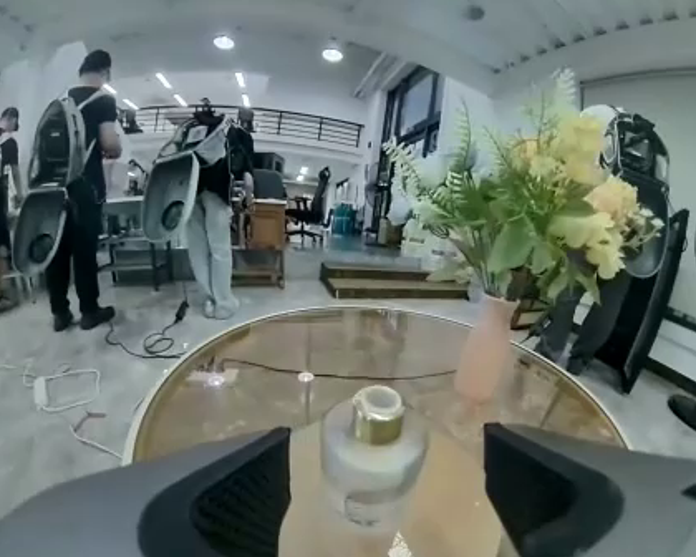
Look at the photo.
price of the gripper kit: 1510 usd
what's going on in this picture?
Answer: a gripper is reaching toward a small glass bottle on a round table with a vase of flowers, while people wearing bulky backpack-like gear stand around a big white room.
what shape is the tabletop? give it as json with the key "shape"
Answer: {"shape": "round"}
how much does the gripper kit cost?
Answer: the gripper kit costs 1510 usd.
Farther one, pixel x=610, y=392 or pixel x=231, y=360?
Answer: pixel x=610, y=392
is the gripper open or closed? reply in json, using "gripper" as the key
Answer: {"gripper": "open"}
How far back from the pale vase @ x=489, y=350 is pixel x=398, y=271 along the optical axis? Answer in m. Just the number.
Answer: 2.316
